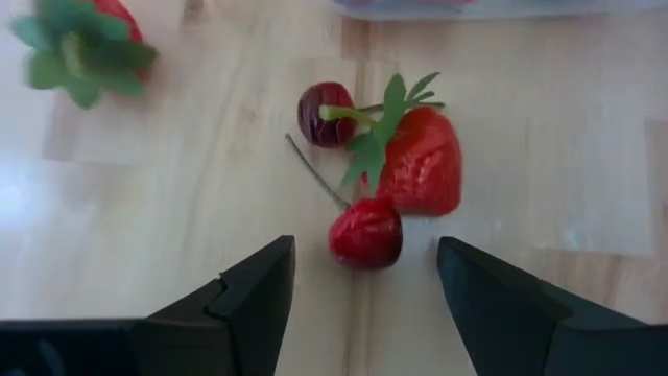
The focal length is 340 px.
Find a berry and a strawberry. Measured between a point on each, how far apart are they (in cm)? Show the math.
Berry: at (365, 232), depth ≈ 10.0 cm
Strawberry: at (420, 160), depth ≈ 9.4 cm
Offset across the image ≈ 2.5 cm
Depth offset = 10.0 - 9.4 = 0.6 cm
Straight-line distance = √(offset across the image² + depth offset²) = √(2.5² + 0.6²) = 2.6 cm
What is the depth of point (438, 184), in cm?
9.6
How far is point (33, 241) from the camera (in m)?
0.12
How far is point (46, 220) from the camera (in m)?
0.12
